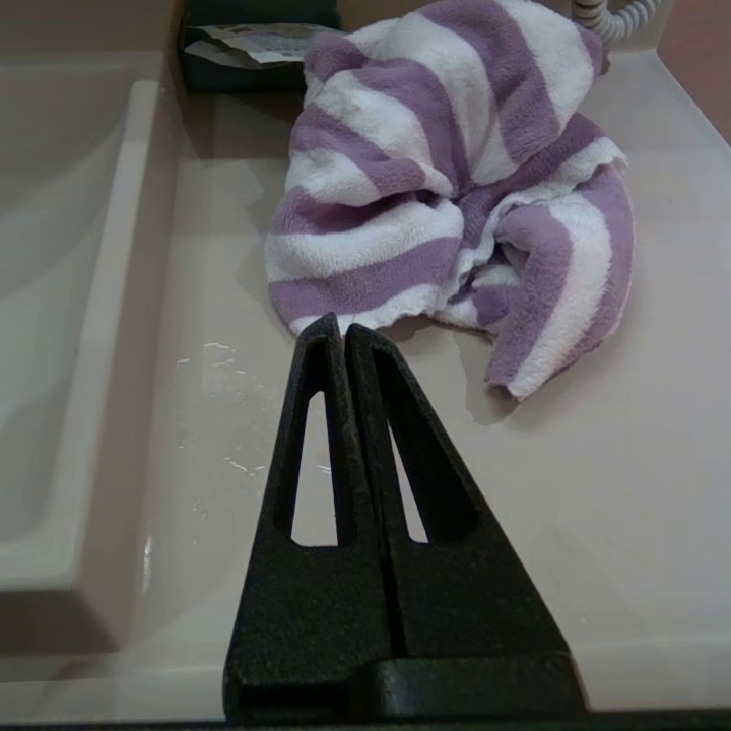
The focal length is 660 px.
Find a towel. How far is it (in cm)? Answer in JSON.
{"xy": [450, 192], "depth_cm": 31.7}
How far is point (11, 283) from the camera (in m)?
0.387
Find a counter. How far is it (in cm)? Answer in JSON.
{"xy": [663, 488], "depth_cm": 26.5}
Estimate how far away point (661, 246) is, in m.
0.352
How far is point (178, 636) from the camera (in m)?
0.237
